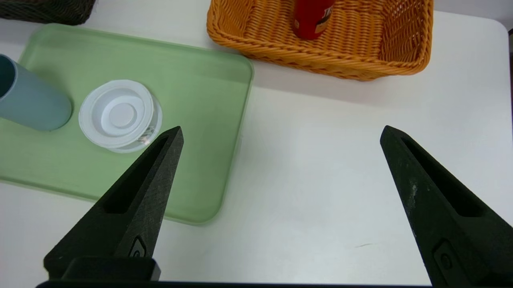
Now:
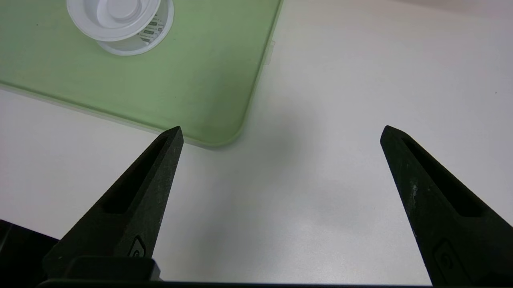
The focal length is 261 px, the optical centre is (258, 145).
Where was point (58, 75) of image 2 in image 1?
[70, 173]
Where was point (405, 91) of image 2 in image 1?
[343, 167]
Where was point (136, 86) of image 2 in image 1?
hidden
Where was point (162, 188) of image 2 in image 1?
on the gripper
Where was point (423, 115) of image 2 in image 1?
[357, 185]
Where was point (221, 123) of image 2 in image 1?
[205, 204]
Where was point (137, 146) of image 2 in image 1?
hidden
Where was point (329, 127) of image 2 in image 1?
[289, 201]
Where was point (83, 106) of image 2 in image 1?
[91, 197]
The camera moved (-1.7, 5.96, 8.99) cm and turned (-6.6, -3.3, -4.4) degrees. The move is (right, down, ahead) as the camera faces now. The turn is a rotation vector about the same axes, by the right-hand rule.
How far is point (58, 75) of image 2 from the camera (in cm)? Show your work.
Same point in image 1: (70, 173)
Lens distortion: small
Without the rotation = (70, 173) rotated by (6.6, 3.3, 4.4) degrees = (92, 129)
Parallax in y = 129 - 75 = 54 px
Pixels from centre = 129 - 145 = -16 px
Depth = (focal length * move down - pixels from centre * move ahead) / parallax = (261 * 5.96 - (-16) * 8.99) / 54 = (1555.56 - (-143.84)) / 54 = 1699.4 / 54 = 31.5 cm
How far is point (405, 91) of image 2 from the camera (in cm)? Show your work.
Same point in image 1: (343, 167)
Lens distortion: small
Without the rotation = (343, 167) rotated by (6.6, 3.3, 4.4) degrees = (359, 144)
Parallax in y = 144 - 91 = 53 px
Pixels from centre = 144 - 145 = -1 px
Depth = (focal length * move down - pixels from centre * move ahead) / parallax = (261 * 5.96 - (-1) * 8.99) / 53 = (1555.56 - (-8.99)) / 53 = 1564.55 / 53 = 29.5 cm
